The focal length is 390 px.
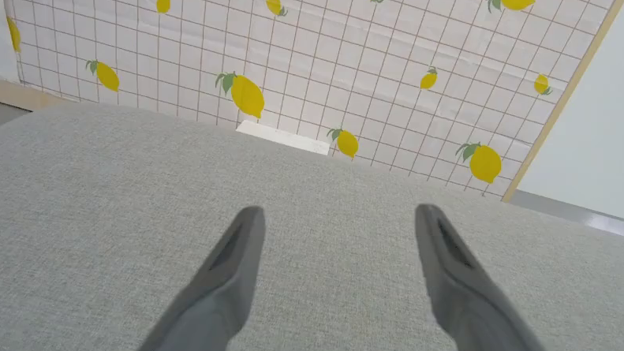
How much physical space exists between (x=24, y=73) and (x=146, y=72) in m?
0.319

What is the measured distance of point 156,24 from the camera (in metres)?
0.841

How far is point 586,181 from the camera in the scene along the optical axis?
1.067 meters

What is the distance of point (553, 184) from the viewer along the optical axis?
1087 millimetres

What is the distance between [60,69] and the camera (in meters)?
0.924

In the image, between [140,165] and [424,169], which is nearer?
[140,165]

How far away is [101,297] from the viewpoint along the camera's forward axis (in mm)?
201

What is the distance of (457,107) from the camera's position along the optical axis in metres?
0.841

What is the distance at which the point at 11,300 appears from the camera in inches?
7.51

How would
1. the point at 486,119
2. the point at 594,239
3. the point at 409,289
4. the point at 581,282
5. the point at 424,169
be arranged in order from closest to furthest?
the point at 409,289
the point at 581,282
the point at 594,239
the point at 486,119
the point at 424,169

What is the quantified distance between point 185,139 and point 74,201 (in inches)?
5.16

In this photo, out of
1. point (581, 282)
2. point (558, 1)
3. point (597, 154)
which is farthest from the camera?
point (597, 154)

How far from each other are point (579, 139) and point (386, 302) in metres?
1.046

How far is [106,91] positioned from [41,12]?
0.674 ft

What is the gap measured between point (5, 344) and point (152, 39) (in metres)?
0.811

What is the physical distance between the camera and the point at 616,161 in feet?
3.374

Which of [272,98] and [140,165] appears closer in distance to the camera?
[140,165]

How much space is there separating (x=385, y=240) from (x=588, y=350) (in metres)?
0.151

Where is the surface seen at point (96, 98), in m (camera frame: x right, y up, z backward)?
(-0.524, 0.189, -0.948)

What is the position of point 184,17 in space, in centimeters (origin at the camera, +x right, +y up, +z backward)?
(-26.9, 33.3, -82.5)

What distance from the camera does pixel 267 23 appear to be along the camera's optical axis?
0.809 meters

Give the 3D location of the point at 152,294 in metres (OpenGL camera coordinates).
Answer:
(-0.087, -0.065, -0.209)

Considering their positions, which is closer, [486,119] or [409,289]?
[409,289]
